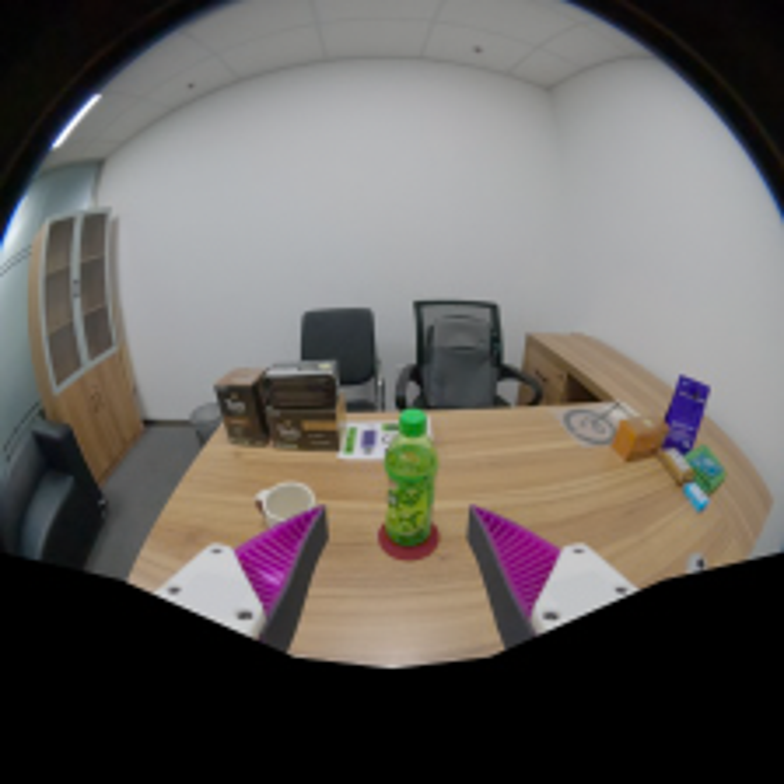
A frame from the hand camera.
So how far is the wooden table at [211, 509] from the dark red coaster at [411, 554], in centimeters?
34.6
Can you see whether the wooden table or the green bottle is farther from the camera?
wooden table
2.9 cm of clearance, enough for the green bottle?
No.
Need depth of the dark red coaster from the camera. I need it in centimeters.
37.8
